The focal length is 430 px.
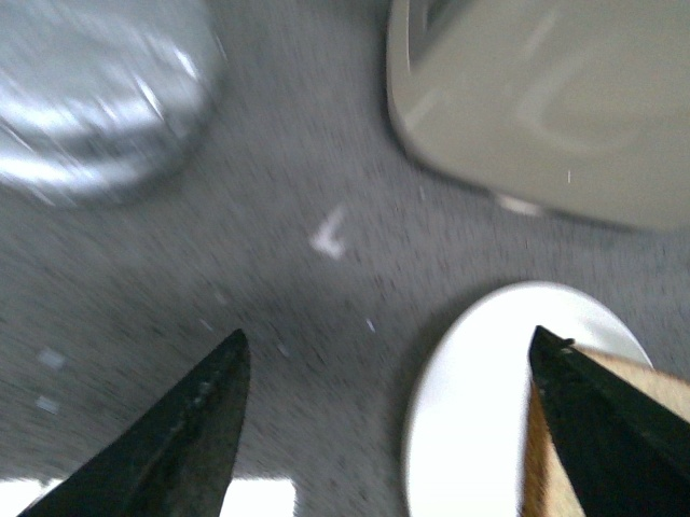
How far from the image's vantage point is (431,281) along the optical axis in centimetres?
23.8

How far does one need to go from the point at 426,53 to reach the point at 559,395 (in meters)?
0.17

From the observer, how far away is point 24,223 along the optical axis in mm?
169

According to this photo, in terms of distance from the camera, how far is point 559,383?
8.9cm

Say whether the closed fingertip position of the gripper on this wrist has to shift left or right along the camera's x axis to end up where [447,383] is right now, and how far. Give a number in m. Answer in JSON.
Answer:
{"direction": "right", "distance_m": 0.042}

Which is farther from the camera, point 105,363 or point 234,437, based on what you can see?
point 105,363

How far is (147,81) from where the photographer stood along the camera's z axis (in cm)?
15.0

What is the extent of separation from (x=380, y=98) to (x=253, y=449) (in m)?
0.20

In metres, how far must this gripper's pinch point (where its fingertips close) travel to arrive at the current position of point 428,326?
0.13

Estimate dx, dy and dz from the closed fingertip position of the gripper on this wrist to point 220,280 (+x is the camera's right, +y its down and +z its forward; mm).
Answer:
(-66, -11, 93)

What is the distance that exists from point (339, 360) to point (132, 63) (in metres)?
0.15

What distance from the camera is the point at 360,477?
196 millimetres

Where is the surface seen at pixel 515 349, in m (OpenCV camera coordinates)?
(0.096, 0.047, 0.240)

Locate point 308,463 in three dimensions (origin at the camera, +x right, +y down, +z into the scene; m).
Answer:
(-0.016, 0.088, 0.190)

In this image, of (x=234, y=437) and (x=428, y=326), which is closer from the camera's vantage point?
(x=234, y=437)

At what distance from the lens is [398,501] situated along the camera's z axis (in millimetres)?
199

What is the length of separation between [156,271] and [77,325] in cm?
3.6

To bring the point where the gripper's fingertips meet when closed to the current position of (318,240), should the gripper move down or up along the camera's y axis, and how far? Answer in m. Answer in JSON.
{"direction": "up", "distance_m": 0.031}

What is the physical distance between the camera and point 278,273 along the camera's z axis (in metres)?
0.21

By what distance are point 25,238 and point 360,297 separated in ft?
0.48

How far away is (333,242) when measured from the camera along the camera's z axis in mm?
221

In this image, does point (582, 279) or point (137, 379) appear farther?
point (582, 279)

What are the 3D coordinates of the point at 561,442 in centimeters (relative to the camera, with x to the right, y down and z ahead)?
(4.5, 3.7, 8.9)

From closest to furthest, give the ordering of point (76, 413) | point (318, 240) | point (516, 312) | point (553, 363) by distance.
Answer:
point (553, 363) < point (76, 413) < point (318, 240) < point (516, 312)

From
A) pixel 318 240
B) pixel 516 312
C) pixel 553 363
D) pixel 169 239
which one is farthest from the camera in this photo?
pixel 516 312

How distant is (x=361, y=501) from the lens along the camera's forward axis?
0.635 feet

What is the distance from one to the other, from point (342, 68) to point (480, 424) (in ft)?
0.69
